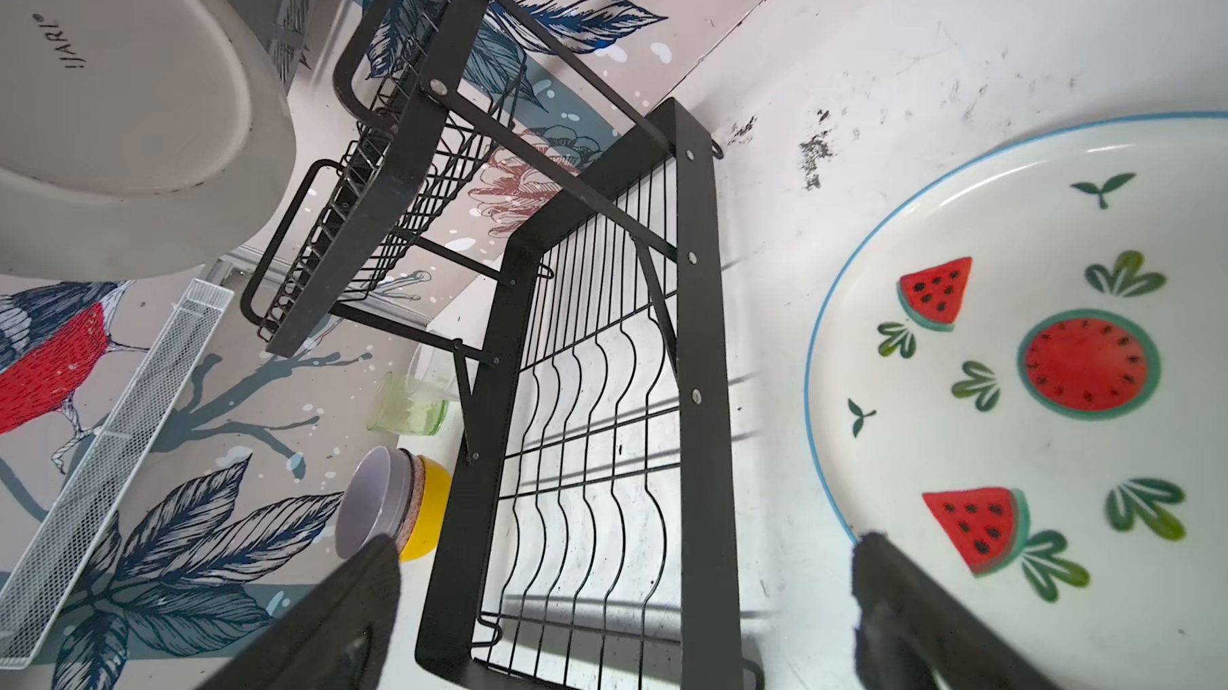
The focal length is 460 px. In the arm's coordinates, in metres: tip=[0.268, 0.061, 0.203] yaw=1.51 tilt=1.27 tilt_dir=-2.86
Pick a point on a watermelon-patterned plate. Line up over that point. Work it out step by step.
Watermelon-patterned plate: at (1042, 368)
Spot straight below the gripper: (930, 607)
Offset right in the image ≈ 0.073 m
Offset up in the image ≈ 0.073 m
Image right, in the arm's axes = (cos(yaw), sin(yaw)) = (cos(1.51), sin(1.51)) = (0.061, 0.998)
Image up, in the arm's axes = (-sin(yaw), cos(yaw)) = (-0.998, 0.061)
Move = offset right · image right + offset up · image up = 0.073 · (0.061, 0.998) + 0.073 · (-0.998, 0.061) = (-0.068, 0.077) m
Target = tip + move = (0.268, 0.061) + (-0.068, 0.077) = (0.200, 0.138) m
Length of the move = √((-0.068)² + 0.077²) = 0.103 m
Lined up before moving (within 0.02 m)? 0.103 ≥ 0.02, so no
